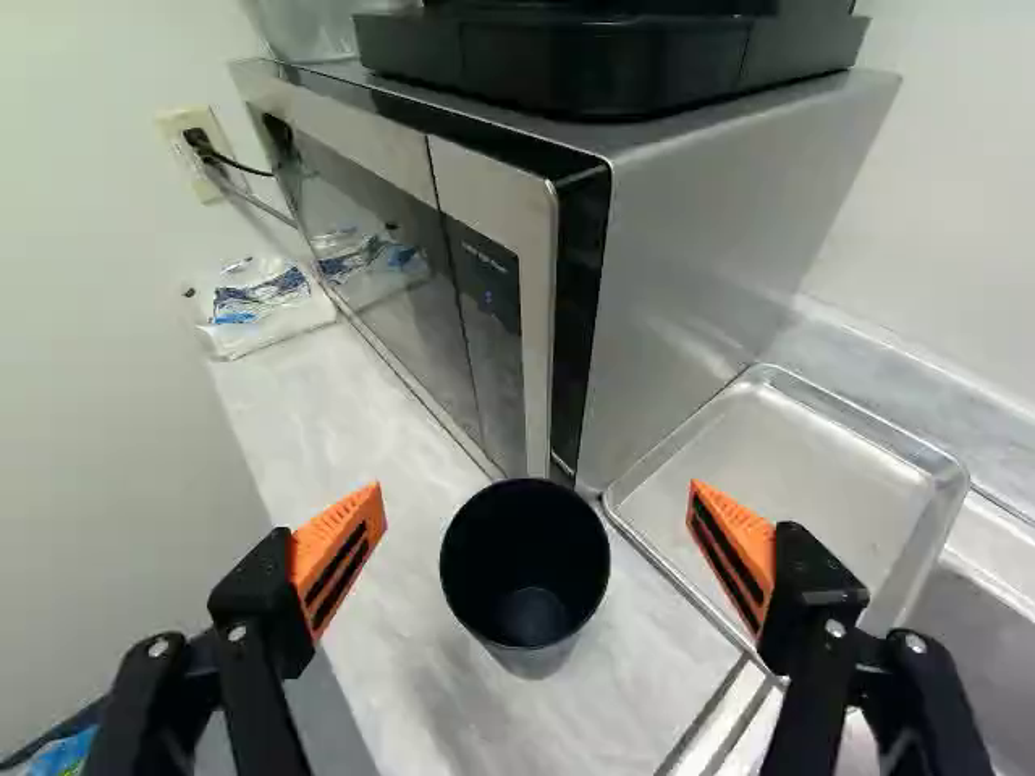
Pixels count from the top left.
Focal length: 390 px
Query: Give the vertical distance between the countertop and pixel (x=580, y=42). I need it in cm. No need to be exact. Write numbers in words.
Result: Thirty-four centimetres.
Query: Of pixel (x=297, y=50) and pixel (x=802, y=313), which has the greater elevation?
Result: Pixel (x=297, y=50).
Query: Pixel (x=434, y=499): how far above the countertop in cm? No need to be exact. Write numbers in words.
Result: Zero centimetres.
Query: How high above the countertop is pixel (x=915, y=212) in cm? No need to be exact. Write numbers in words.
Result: Nineteen centimetres.
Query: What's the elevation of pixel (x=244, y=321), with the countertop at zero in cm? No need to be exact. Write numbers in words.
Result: Five centimetres.
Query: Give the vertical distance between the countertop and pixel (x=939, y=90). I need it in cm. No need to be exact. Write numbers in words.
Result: Twenty-nine centimetres.
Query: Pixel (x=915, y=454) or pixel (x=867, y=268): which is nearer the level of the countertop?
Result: Pixel (x=915, y=454).
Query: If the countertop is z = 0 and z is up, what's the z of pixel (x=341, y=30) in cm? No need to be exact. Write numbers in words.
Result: Thirty-three centimetres.
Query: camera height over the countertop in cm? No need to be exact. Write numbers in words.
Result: Thirty-seven centimetres.
